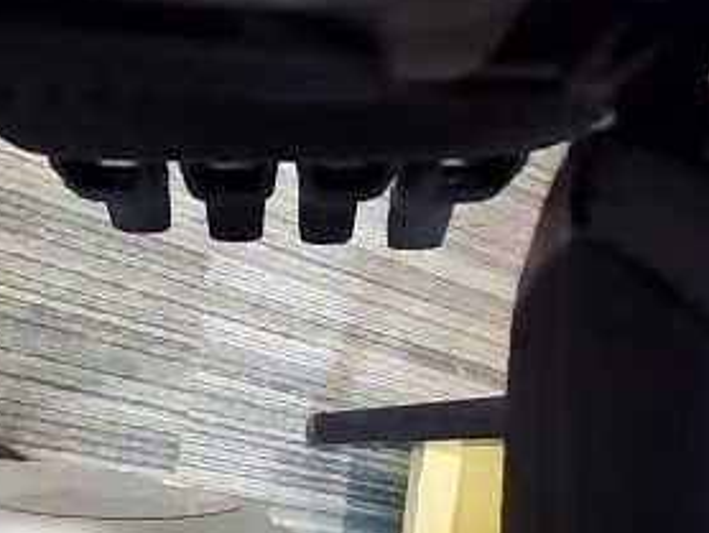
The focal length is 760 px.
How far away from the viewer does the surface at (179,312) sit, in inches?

18.9 in.

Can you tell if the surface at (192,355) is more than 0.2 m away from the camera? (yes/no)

Yes

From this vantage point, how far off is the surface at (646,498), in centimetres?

Close to 5.3 cm.

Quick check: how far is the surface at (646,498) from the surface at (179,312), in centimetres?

approx 44.8 cm

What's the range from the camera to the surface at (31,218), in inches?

The surface at (31,218) sits about 17.2 in away.

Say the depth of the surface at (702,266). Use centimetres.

Somewhere near 5.5 cm.

